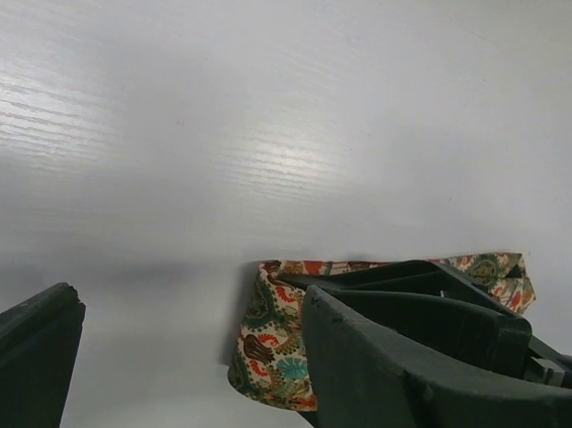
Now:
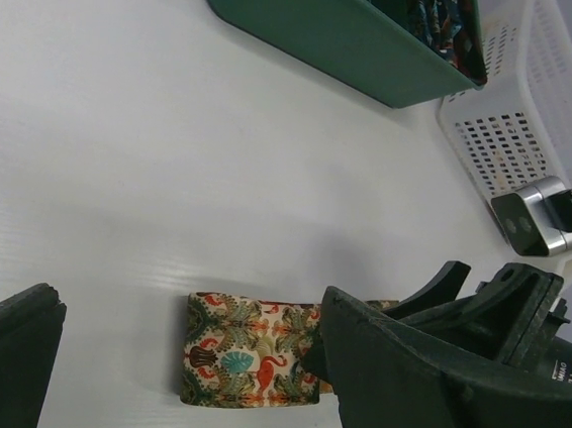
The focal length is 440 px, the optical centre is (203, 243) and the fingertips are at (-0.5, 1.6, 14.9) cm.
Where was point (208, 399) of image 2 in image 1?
[256, 394]
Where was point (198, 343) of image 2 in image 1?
[257, 334]
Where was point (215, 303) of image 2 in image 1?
[287, 298]
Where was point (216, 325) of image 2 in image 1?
[281, 324]
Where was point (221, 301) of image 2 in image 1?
[294, 298]
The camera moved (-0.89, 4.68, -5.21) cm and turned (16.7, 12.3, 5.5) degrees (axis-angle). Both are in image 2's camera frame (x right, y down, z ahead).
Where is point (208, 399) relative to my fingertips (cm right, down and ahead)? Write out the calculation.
In image 1: (256, 394)
Lens distortion: small
Corrected for the turn = (256, 394) rotated by (-16.7, -12.3, -5.5) degrees = (185, 555)
Shift in y = 555 - 399 = 156 px
Pixels from centre = 555 - 243 = 312 px
Depth = (focal length * move down - pixels from centre * move ahead) / shift = (440 * 4.68 - 312 * (-5.21)) / 156 = (2059.2 - (-1625.52)) / 156 = 3684.72 / 156 = 23.6 cm
Right of the camera = (x - centre x) * depth / focal length = (208 - 203) * 23.6 / 440 = 0.3 cm
Down from the camera = (y - centre y) * depth / focal length = (399 - 243) * 23.6 / 440 = 8.4 cm
Offset = (right, down, depth) - fingertips = (0.3, 8.4, 23.6) - (-0.5, 1.6, 14.9) = (0.8, 6.8, 8.7) cm
Would closing now pinch that exact spot? no
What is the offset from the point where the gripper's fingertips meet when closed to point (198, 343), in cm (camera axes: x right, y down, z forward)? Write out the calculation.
In image 1: (257, 334)
Lens distortion: small
Corrected for the turn = (257, 334) rotated by (-16.7, -12.3, -5.5) degrees = (178, 478)
Shift in y = 478 - 343 = 135 px
Pixels from centre = 478 - 243 = 235 px
Depth = (focal length * move down - pixels from centre * move ahead) / shift = (440 * 4.68 - 235 * (-5.21)) / 135 = (2059.2 - (-1224.35)) / 135 = 3283.55 / 135 = 24.3 cm
Right of the camera = (x - centre x) * depth / focal length = (198 - 203) * 24.3 / 440 = -0.3 cm
Down from the camera = (y - centre y) * depth / focal length = (343 - 243) * 24.3 / 440 = 5.5 cm
Offset = (right, down, depth) - fingertips = (-0.3, 5.5, 24.3) - (-0.5, 1.6, 14.9) = (0.2, 3.9, 9.4) cm
Would closing now pinch that exact spot? no
